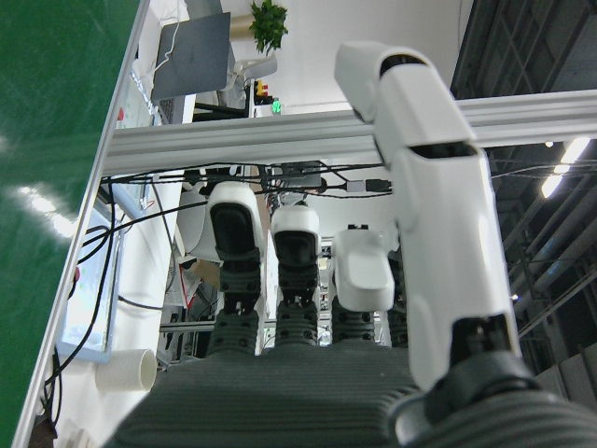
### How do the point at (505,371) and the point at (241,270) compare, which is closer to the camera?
the point at (505,371)

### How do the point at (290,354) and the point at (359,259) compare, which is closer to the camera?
the point at (290,354)

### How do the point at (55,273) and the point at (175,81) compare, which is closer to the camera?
the point at (55,273)

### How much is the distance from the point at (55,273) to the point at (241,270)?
206 millimetres

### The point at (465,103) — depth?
553 millimetres

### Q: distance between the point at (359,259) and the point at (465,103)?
455 millimetres

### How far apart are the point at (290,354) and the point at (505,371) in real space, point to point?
53 millimetres

